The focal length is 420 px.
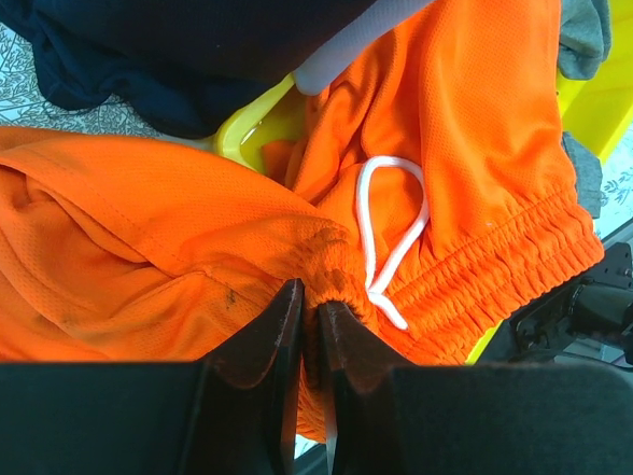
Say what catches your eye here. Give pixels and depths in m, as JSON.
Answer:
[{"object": "white drawstring", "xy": [392, 220], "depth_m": 0.238}]

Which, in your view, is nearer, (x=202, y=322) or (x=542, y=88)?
(x=202, y=322)

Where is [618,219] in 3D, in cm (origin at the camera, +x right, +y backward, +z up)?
(34.9, -48.5, 2.1)

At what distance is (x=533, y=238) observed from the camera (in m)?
0.236

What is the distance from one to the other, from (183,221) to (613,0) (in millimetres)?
429

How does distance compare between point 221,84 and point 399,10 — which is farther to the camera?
point 221,84

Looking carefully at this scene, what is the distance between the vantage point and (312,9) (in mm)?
110

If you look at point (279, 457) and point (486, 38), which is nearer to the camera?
point (279, 457)

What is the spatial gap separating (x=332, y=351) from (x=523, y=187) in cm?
20.0

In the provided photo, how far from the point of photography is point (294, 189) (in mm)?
221

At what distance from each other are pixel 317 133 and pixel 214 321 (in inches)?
4.40

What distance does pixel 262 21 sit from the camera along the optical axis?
0.392 ft

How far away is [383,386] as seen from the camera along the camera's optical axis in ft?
0.126

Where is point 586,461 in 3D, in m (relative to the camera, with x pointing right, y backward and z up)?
(0.019, -0.029, -0.016)

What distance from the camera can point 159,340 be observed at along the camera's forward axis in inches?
7.49

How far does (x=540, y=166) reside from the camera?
242 millimetres

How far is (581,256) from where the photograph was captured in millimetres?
233

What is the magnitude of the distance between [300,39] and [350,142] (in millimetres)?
113
